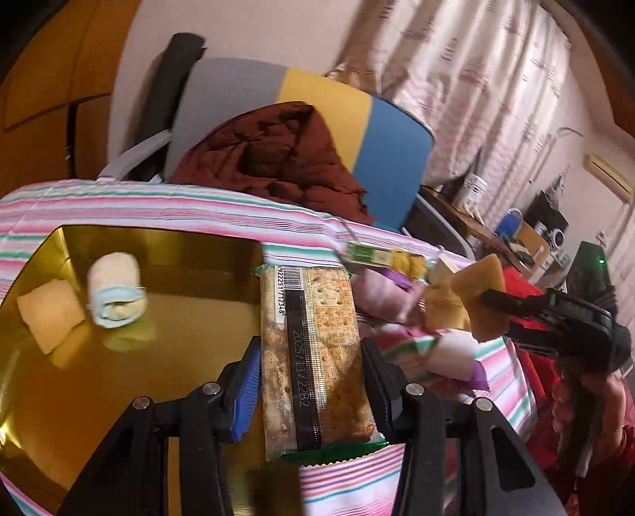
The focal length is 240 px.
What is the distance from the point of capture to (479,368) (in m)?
0.24

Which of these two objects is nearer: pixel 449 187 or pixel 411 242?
pixel 411 242

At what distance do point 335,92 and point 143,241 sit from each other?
3.063 feet

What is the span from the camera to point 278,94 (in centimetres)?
72.4

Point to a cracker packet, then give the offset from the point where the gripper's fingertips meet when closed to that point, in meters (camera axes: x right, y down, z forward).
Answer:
(314, 357), offset (0.001, 0.002, -0.024)

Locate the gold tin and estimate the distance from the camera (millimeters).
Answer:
[158,246], 229 millimeters

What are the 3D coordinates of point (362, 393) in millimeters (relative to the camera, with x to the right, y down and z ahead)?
(22, 52, 98)

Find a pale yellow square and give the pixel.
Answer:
(49, 313)

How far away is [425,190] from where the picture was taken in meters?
1.23

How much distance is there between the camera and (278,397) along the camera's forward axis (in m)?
0.09

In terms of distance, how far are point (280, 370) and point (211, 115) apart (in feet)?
3.12

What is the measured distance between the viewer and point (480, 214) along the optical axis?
55.43 inches

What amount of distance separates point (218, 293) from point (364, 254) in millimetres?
216

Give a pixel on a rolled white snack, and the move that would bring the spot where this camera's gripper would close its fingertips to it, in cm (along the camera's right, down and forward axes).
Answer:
[114, 295], offset (-16.3, -1.9, 2.2)

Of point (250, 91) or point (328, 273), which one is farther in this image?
point (250, 91)

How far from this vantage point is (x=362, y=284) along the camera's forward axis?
291 millimetres

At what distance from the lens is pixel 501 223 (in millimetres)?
1516

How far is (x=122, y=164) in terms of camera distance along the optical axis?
0.44 m

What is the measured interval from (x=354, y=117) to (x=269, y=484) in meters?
1.08

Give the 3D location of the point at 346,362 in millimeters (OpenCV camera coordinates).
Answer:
(16, 39, 107)

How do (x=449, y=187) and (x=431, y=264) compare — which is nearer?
(x=431, y=264)

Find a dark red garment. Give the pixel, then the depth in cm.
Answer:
[277,159], 76.5 cm
